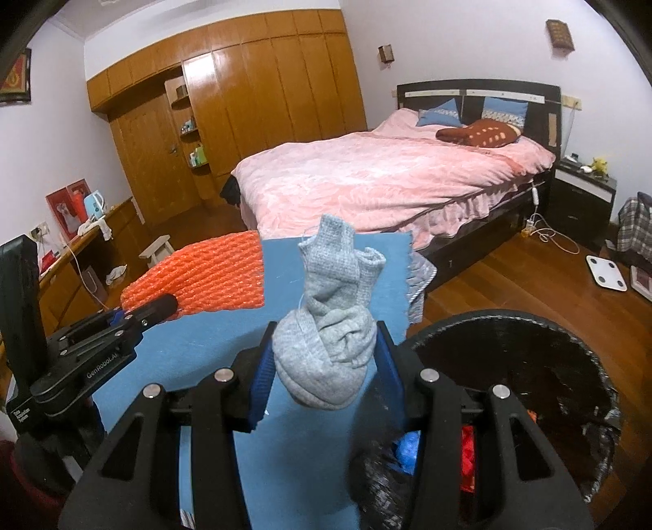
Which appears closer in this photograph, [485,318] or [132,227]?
[485,318]

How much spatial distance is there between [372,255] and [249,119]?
3.277 meters

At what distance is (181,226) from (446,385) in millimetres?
3367

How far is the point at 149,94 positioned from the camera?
2189 millimetres

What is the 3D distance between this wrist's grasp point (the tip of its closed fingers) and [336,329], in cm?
3.3

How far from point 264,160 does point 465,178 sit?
129.0 centimetres

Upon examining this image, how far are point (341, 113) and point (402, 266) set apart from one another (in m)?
3.399

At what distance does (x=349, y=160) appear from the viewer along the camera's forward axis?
3.890 feet

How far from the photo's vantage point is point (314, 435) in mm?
234

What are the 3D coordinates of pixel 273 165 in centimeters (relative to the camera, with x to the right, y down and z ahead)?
(-31.1, -59.5, 134.5)

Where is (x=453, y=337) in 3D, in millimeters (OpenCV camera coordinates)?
(170, 93, 297)

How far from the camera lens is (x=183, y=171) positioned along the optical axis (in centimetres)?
300.4

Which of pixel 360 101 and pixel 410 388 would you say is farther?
pixel 360 101

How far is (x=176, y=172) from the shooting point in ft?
9.721

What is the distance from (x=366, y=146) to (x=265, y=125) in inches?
76.29

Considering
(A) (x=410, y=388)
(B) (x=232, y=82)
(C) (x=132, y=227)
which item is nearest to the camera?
(A) (x=410, y=388)

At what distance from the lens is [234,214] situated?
8.451ft

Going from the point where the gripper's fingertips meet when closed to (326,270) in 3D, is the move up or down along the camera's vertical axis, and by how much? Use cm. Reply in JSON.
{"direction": "up", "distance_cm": 3.5}

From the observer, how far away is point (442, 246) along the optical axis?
0.918m

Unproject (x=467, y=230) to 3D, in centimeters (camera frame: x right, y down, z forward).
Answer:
(61.7, -16.4, 96.8)

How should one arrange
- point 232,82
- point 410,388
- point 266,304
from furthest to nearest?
point 232,82 > point 266,304 > point 410,388

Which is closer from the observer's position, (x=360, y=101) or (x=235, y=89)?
(x=235, y=89)

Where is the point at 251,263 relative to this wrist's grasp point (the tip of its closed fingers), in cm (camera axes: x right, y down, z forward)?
(-6.4, -4.0, 7.3)

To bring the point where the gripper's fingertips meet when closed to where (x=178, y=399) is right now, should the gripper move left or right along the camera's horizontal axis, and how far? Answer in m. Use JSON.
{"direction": "left", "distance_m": 0.052}

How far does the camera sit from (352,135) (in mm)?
2010

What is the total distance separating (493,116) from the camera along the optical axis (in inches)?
52.99

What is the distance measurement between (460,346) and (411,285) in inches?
11.40
